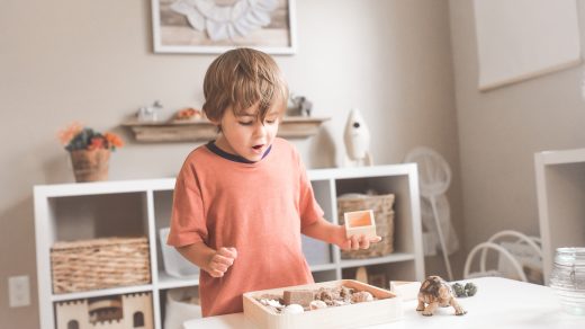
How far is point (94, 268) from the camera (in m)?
1.920
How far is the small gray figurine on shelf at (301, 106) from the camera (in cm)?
248.5
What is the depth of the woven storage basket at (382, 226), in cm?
222.7
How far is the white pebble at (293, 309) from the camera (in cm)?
79.7
